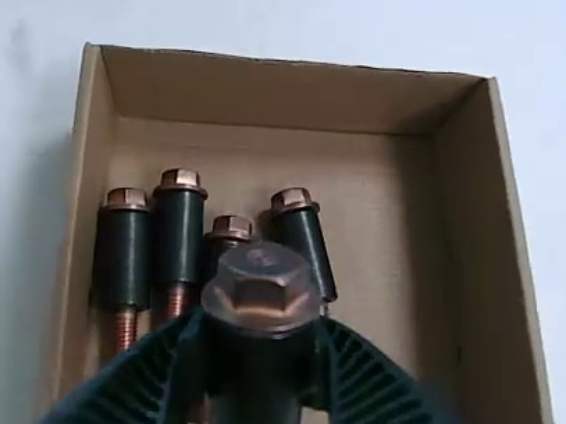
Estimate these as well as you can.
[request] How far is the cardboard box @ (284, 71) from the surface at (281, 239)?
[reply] 62 mm
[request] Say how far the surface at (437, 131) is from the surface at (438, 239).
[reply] 46 mm
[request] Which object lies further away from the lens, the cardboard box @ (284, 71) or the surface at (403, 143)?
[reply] the surface at (403, 143)
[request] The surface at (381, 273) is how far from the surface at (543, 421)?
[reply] 81 mm
